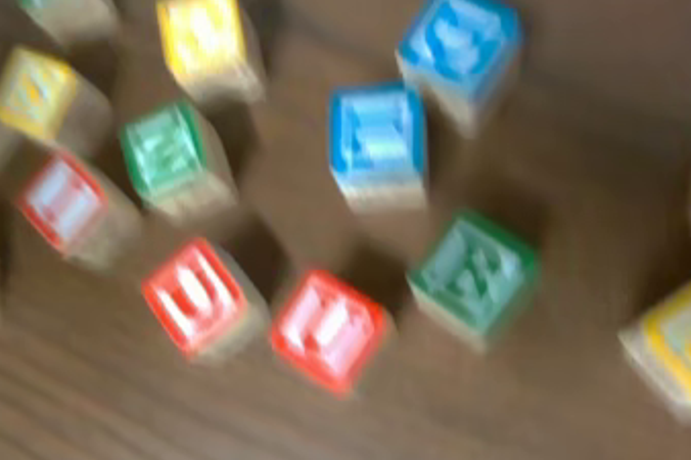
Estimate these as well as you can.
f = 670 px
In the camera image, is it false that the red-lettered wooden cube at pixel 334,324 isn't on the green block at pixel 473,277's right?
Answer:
No.
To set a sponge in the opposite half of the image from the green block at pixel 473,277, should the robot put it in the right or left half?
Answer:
Left.
